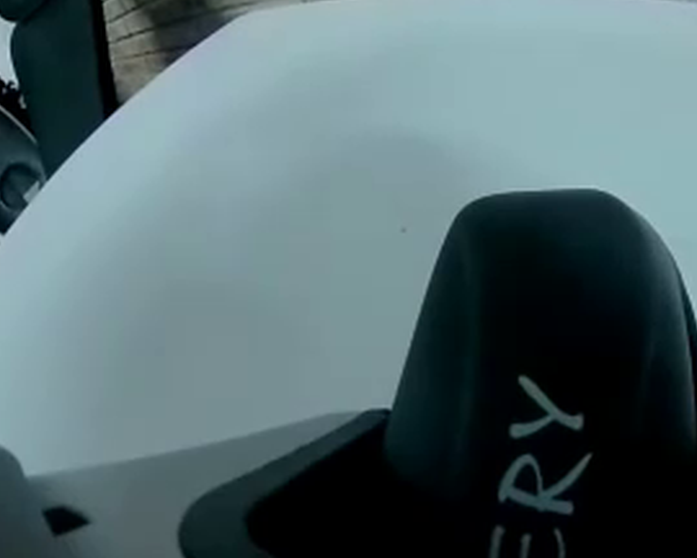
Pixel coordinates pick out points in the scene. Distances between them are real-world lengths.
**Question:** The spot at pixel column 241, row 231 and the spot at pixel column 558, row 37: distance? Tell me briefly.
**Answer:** Roughly 24.2 cm.

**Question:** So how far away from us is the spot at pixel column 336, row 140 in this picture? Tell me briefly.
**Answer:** 24.9 cm or so.

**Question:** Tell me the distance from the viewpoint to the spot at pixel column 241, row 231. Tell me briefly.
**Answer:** 24.3 cm from the camera.

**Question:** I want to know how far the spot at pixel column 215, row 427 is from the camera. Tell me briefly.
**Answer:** Around 18.9 cm.

